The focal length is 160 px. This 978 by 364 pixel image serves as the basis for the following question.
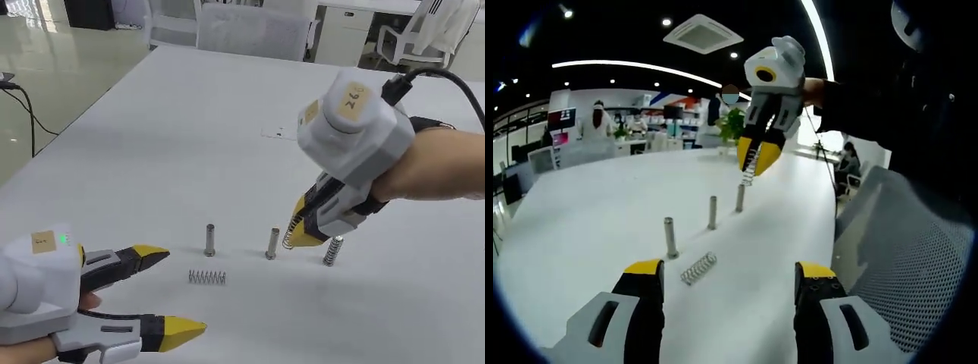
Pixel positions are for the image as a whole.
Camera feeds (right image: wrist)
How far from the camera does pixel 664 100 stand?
4.124 m

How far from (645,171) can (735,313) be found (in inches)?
25.45

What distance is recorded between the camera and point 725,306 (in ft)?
0.430

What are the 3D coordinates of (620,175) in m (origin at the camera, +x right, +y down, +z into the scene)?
(-0.446, -0.045, 0.517)

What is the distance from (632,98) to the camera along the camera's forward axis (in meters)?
3.404

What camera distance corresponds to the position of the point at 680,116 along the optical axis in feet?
11.241

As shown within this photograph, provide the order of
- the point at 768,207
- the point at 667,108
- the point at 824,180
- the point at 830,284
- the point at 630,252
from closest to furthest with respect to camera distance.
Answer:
the point at 830,284 < the point at 630,252 < the point at 768,207 < the point at 824,180 < the point at 667,108

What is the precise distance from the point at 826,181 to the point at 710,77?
4.594 meters

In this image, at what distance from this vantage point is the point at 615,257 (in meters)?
0.160

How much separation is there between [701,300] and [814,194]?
19.02 inches

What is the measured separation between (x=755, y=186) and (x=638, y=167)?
541 mm

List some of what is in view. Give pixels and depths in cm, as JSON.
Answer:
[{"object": "pins", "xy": [712, 213], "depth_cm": 25.9}, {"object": "loose spring", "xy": [699, 267], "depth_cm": 17.8}]

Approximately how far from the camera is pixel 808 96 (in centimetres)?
20.8

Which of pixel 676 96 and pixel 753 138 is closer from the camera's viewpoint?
pixel 753 138

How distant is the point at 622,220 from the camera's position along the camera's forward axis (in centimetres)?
24.8

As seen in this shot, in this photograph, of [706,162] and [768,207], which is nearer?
[768,207]

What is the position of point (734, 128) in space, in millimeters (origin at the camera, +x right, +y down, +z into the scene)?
(3, -338, 884)

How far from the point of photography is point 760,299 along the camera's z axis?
0.467ft
